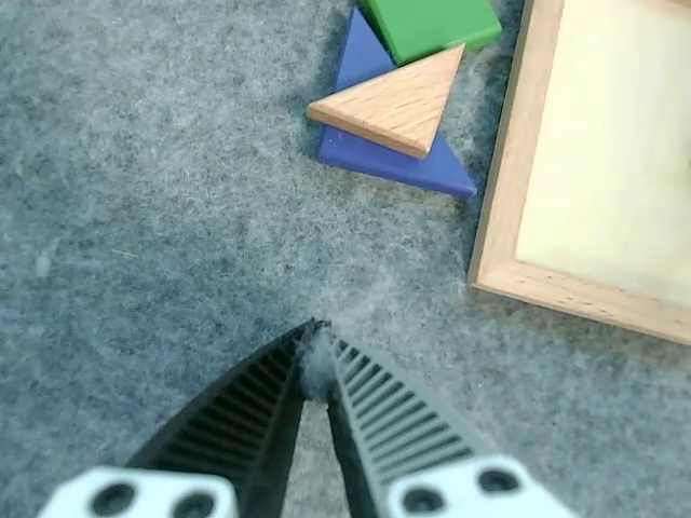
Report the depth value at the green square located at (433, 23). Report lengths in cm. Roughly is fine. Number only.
15

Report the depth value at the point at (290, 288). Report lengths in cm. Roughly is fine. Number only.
14

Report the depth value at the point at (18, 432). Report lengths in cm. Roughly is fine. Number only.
13

